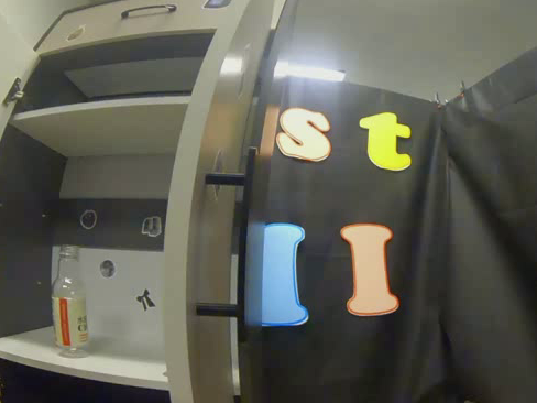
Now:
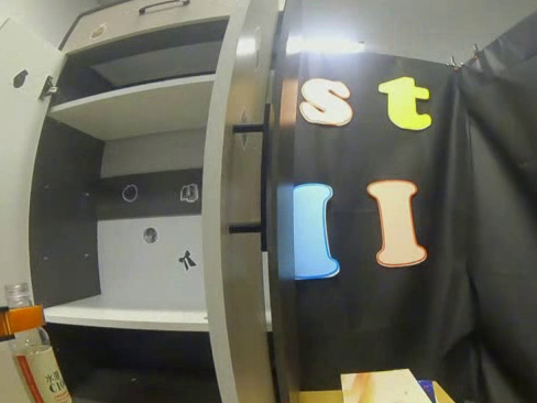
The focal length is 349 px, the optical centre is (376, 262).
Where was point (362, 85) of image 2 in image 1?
[343, 118]
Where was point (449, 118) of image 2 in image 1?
[429, 159]
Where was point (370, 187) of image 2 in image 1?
[344, 230]
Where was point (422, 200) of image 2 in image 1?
[396, 247]
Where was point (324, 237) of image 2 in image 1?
[293, 282]
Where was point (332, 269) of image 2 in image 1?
[300, 317]
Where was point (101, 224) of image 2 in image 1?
[56, 250]
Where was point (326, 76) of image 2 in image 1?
[306, 106]
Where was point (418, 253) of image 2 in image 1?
[390, 303]
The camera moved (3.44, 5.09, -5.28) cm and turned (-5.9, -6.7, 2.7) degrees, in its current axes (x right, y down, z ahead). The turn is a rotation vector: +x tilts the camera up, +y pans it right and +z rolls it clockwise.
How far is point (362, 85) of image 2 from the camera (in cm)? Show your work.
Same point in image 1: (343, 118)
Lens distortion: too large to triangulate
Estimated depth ≈ 110.1 cm
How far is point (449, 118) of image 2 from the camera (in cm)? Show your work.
Same point in image 1: (429, 159)
Lens distortion: too large to triangulate
Estimated depth ≈ 120.6 cm
